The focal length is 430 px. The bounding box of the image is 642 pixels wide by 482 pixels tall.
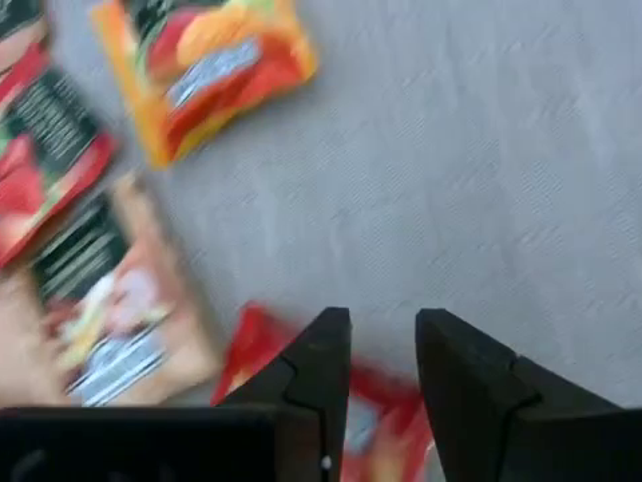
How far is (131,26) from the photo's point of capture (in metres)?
0.160

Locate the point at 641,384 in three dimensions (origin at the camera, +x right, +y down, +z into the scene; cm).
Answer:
(8.0, 3.6, 10.3)

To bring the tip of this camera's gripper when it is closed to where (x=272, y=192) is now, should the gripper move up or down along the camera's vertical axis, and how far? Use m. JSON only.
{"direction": "up", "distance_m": 0.035}

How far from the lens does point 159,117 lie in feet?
0.474

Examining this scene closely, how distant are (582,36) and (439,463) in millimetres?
126

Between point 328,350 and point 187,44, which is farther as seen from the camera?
point 187,44

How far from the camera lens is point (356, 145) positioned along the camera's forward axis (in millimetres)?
135

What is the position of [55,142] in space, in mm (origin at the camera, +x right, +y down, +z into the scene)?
(-100, -37, 167)

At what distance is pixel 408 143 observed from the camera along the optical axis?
5.11 inches

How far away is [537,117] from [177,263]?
12.0 centimetres

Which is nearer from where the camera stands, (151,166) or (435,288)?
(435,288)

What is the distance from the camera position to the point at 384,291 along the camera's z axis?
12.6 centimetres

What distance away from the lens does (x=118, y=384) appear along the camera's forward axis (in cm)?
13.7

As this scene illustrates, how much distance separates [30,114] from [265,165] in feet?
0.338

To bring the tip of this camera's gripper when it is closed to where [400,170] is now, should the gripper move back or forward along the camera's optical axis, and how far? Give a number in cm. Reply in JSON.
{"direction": "forward", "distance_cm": 2.1}

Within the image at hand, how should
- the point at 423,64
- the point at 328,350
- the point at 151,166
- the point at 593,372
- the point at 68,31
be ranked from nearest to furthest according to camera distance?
the point at 328,350 → the point at 593,372 → the point at 423,64 → the point at 151,166 → the point at 68,31

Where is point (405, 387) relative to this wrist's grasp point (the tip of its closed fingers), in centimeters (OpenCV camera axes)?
(0.7, 2.1, 0.9)

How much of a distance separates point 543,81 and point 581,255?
51 millimetres

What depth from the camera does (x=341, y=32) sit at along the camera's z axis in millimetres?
142

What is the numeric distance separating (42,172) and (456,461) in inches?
6.70

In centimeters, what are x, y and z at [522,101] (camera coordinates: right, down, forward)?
(5.8, -4.0, 12.2)

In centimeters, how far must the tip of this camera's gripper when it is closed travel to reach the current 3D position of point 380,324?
1.7

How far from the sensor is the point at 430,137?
12.8cm

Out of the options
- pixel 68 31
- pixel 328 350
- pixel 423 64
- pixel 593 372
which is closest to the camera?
pixel 328 350

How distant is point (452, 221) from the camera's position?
0.123 metres

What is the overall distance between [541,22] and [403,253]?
0.260 feet
